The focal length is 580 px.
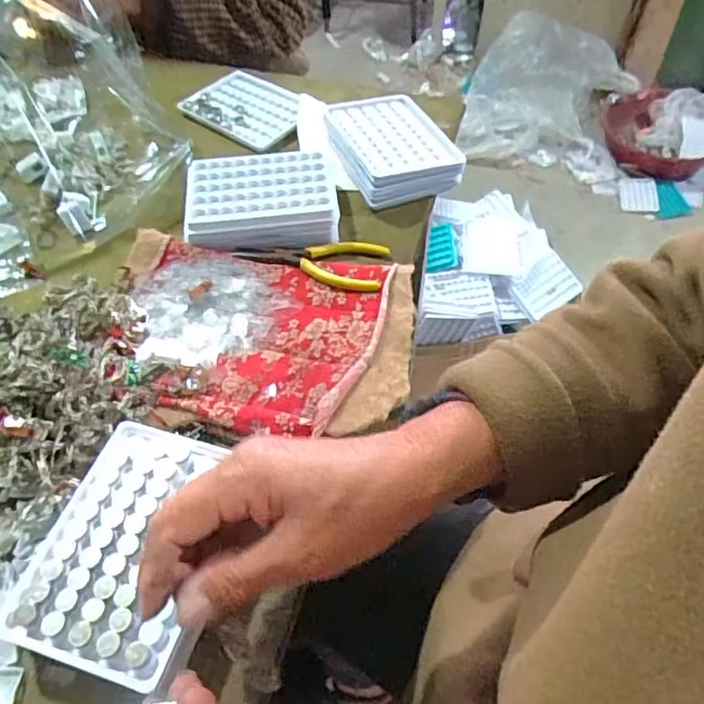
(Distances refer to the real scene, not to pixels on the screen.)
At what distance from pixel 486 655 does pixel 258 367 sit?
23.3 cm

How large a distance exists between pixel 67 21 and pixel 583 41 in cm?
173.7

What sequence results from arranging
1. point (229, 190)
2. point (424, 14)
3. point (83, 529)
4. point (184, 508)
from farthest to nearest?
1. point (424, 14)
2. point (229, 190)
3. point (83, 529)
4. point (184, 508)

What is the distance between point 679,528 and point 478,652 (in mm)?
215

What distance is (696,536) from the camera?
0.567 ft

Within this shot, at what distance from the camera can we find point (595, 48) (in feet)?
5.766

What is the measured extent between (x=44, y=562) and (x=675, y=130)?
6.384 feet

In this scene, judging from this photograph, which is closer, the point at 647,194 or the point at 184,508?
the point at 184,508

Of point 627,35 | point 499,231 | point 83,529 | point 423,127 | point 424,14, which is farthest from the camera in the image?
point 424,14

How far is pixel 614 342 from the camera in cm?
29.3

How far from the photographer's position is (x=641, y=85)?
1.811 metres

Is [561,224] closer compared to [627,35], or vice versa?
[561,224]

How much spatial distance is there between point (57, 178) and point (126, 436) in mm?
293

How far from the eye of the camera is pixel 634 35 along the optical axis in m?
1.740

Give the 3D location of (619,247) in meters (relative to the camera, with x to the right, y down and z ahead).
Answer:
(0.736, -0.287, 1.604)

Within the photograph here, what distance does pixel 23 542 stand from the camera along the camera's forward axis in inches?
13.53

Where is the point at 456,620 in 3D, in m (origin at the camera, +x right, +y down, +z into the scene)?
(0.072, 0.184, 0.400)

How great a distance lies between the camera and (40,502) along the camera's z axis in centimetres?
35.5

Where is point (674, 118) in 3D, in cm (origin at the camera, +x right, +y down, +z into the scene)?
(95.8, -69.3, 172.7)

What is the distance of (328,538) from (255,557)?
0.032 metres

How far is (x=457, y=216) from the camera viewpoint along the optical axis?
40.81 inches

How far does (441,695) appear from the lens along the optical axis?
347mm

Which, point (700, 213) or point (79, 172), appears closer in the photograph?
point (79, 172)
